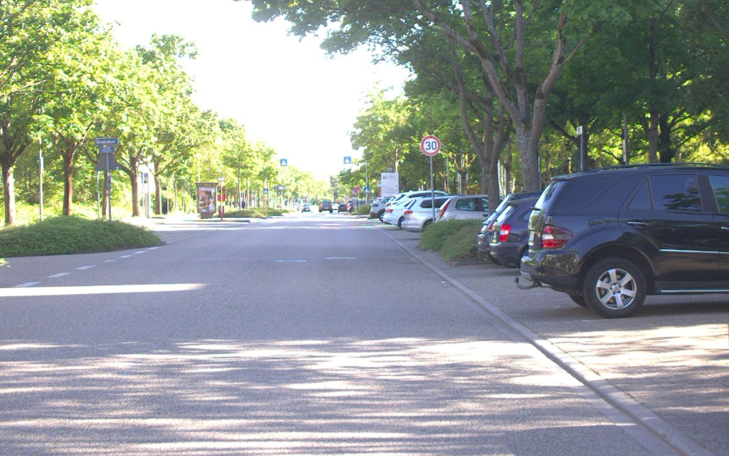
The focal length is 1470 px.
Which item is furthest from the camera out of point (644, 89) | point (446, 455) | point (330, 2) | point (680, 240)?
point (644, 89)

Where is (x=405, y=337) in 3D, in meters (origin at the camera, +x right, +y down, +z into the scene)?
(0.43, 1.15, 15.55)

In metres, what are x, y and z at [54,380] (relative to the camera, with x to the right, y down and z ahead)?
(-2.53, 1.24, 11.94)

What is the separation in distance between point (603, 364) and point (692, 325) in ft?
11.7

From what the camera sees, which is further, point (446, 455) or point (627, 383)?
point (627, 383)

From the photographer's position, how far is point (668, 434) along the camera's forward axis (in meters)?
9.27

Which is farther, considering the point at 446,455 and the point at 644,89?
the point at 644,89

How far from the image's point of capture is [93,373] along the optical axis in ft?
40.8

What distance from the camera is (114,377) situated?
12.3 metres

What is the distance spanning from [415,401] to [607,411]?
1405 millimetres

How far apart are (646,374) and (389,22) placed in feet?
74.1

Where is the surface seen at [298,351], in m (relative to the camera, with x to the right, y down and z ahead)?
(-0.64, 1.18, 14.11)

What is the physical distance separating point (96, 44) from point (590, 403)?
3860 centimetres

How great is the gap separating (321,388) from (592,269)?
21.2 feet

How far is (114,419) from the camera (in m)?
9.94

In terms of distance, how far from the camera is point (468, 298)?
2136 centimetres

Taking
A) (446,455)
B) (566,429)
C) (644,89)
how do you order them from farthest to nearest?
1. (644,89)
2. (566,429)
3. (446,455)

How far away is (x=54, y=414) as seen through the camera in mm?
10239

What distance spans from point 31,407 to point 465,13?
85.6 feet

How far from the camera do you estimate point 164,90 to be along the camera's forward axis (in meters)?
66.1

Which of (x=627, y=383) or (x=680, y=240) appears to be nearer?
(x=627, y=383)

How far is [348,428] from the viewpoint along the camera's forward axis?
959 centimetres

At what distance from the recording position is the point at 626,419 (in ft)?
32.9
